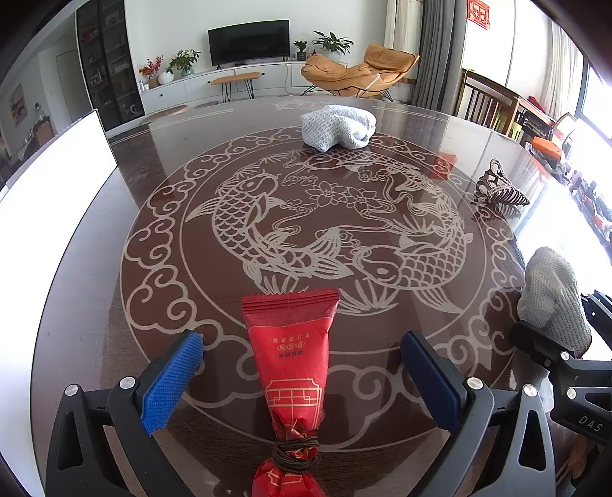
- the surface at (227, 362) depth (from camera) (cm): 10.6
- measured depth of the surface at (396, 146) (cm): 24.5
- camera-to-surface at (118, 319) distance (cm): 11.7
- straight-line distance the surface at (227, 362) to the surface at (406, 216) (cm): 16.0
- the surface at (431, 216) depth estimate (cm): 16.9
